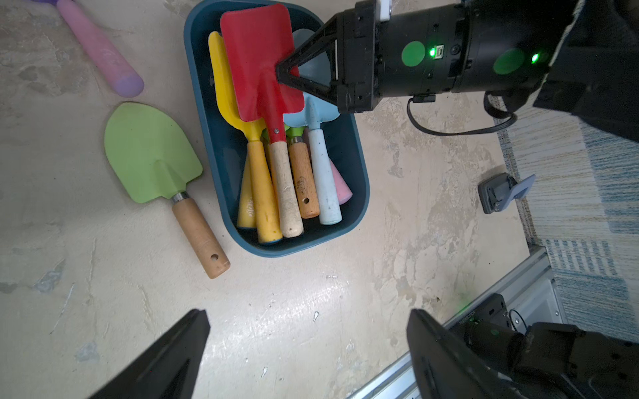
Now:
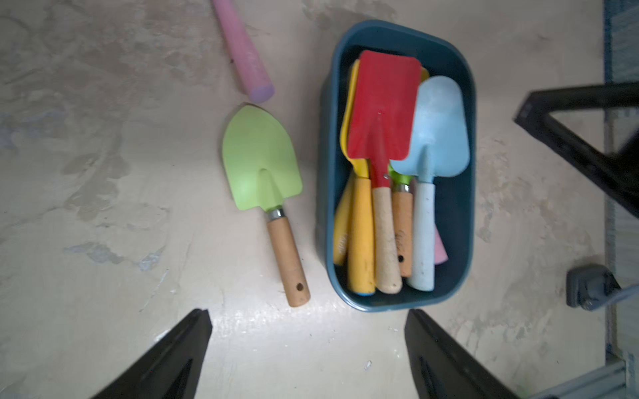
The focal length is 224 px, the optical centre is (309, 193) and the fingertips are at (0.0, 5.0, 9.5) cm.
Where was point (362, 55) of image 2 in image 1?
[222, 18]
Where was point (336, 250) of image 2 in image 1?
[246, 214]
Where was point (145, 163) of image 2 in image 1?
[21, 183]
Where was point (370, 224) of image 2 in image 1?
[267, 180]
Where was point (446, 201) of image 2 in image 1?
[343, 145]
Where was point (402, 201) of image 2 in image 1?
[297, 151]
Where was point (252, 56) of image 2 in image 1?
[108, 52]
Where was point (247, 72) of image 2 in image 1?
[105, 68]
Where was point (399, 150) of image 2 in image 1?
[288, 103]
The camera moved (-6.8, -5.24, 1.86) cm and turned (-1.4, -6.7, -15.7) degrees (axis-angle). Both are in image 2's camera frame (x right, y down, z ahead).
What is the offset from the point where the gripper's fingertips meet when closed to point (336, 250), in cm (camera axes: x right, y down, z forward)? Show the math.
Match in image 1: (246, 214)
Lens distortion: small
Corrected for the turn = (246, 214) rotated by (1.4, 6.7, 15.7) degrees = (271, 194)
Shift in x = 271 - 336 = -65 px
Pixels from centre = 271 - 309 = -38 px
Depth = (focal length * move right - pixels from centre * move ahead) / shift = (224 * (-6.8) - (-38) * 1.86) / (-65) = (-1523.2 - (-70.68)) / (-65) = -1452.52 / (-65) = 22.3 cm
Right of the camera: about 2.8 cm
Down from the camera: about 5.3 cm
From the fingertips = (right, down, depth) - fingertips = (2.8, 5.3, 22.3) - (0.0, 5.0, 9.5) = (2.8, 0.3, 12.8) cm
Between the fingers? no
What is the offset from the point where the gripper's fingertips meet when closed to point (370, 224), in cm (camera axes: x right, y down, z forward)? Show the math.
Match in image 1: (267, 180)
Lens distortion: small
Corrected for the turn = (267, 180) rotated by (1.4, 6.7, 15.7) degrees = (299, 168)
Shift in x = 299 - 370 = -71 px
Pixels from centre = 299 - 309 = -10 px
Depth = (focal length * move right - pixels from centre * move ahead) / shift = (224 * (-6.8) - (-10) * 1.86) / (-71) = (-1523.2 - (-18.6)) / (-71) = -1504.6 / (-71) = 21.2 cm
Right of the camera: about 5.8 cm
Down from the camera: about 2.7 cm
From the fingertips = (right, down, depth) - fingertips = (5.8, 2.7, 21.2) - (0.0, 5.0, 9.5) = (5.8, -2.3, 11.7) cm
Between the fingers? no
